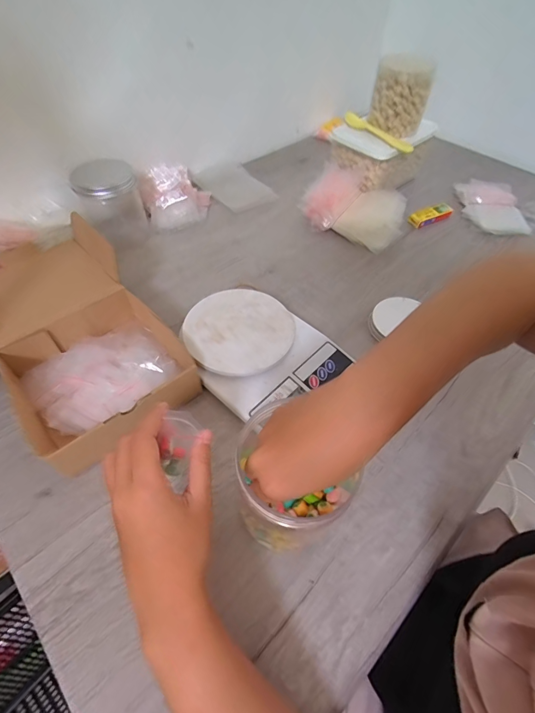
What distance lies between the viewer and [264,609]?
0.973ft

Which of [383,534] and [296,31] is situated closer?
[383,534]

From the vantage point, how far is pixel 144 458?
237 millimetres

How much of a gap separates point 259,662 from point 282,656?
0.061 feet

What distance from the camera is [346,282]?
1.780ft

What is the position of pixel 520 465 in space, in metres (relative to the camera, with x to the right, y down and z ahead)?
(0.852, 0.367, 1.187)

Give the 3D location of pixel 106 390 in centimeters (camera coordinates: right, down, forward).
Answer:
(-18.3, 3.8, 40.0)

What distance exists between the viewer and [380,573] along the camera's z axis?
31.0 centimetres

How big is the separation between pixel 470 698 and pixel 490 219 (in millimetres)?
696

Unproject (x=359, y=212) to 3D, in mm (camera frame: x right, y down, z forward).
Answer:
(159, -247, 605)

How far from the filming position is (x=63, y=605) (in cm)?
29.2

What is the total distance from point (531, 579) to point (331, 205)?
1.790 ft

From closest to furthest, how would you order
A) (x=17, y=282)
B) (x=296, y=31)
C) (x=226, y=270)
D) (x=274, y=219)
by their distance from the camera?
(x=17, y=282)
(x=226, y=270)
(x=274, y=219)
(x=296, y=31)

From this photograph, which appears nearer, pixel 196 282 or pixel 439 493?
pixel 439 493

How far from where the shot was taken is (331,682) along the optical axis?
267 millimetres

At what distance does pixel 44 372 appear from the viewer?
1.356ft

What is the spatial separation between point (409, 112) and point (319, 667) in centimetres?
76.6

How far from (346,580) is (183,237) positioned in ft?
1.726

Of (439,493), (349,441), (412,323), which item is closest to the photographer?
(349,441)

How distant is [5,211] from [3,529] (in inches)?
18.19

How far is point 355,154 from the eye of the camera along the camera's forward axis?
2.070 ft

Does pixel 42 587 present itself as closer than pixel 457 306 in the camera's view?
No

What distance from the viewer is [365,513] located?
1.126 feet
